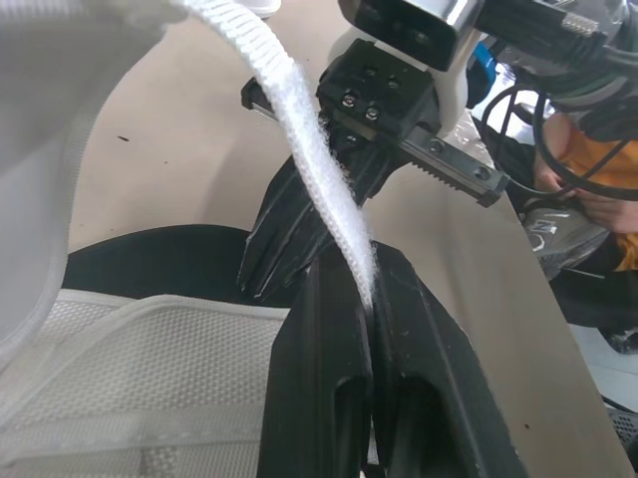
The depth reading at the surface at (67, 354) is 11.6 cm.
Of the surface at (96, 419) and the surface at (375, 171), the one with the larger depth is the surface at (375, 171).
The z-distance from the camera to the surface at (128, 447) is 10.5 cm.
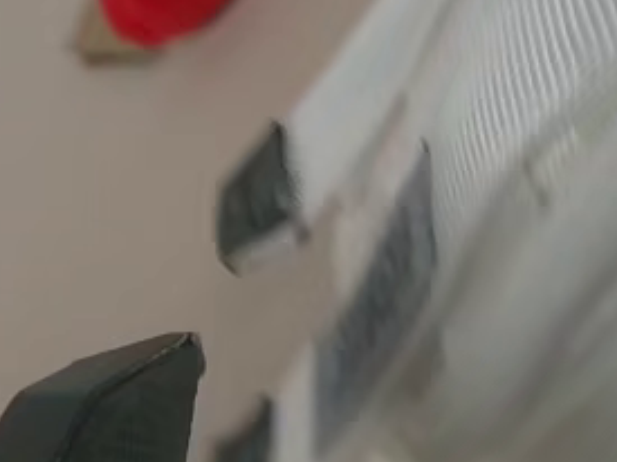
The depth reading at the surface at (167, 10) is 28.9 cm.
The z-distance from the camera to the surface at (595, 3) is 9.0 cm.
